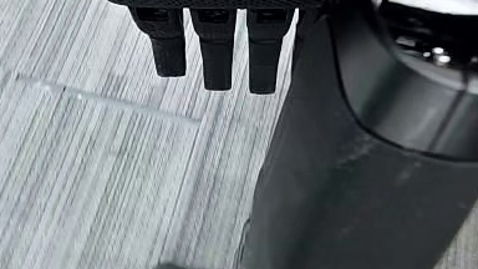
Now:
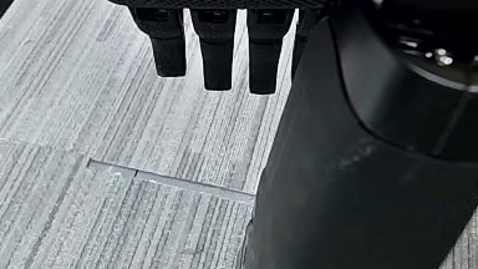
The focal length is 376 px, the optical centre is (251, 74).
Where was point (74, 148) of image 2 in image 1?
[0, 63]
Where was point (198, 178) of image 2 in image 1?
[121, 96]
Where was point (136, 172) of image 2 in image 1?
[64, 88]
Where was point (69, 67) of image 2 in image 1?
out of view
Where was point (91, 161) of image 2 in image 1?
[19, 76]
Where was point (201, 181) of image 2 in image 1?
[123, 98]
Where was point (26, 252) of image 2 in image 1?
out of view
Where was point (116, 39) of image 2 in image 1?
out of view
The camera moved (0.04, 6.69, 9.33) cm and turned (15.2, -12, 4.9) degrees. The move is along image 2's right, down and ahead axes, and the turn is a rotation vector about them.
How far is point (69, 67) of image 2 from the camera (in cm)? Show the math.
Match in image 1: out of view, so can't triangulate
Depth by eye ≈ 60.7 cm
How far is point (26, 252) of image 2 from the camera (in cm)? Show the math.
Match in image 1: out of view, so can't triangulate
Depth by eye ≈ 45.3 cm
